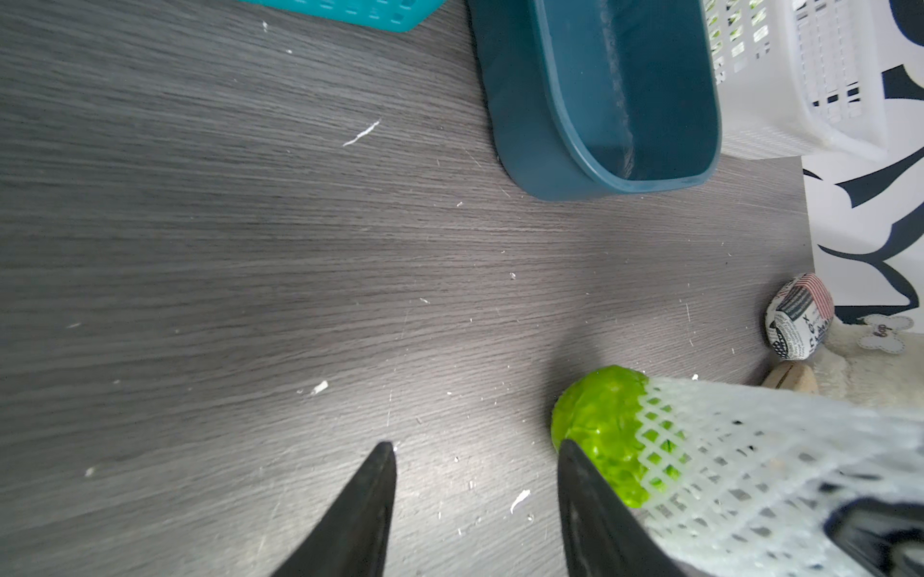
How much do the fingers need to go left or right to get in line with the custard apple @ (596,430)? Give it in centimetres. Right by 6.6 cm
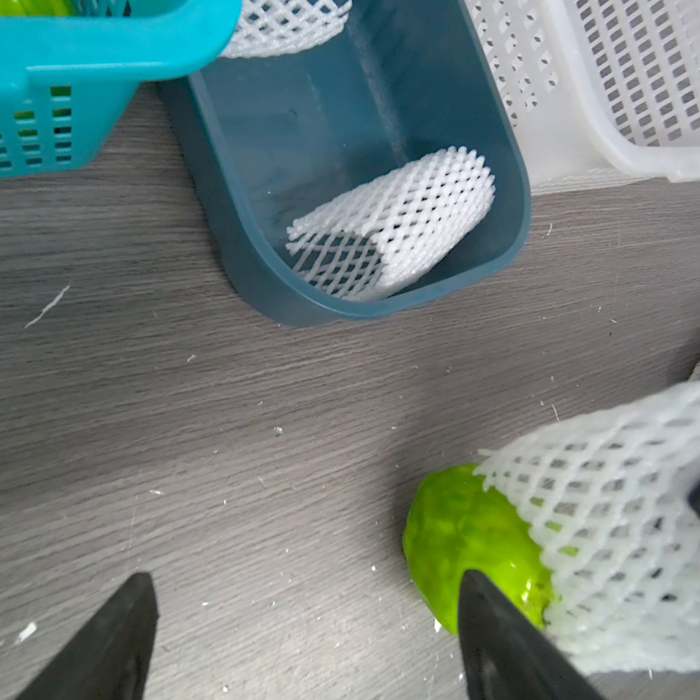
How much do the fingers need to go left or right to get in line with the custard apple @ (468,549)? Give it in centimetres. Right by 7.0 cm
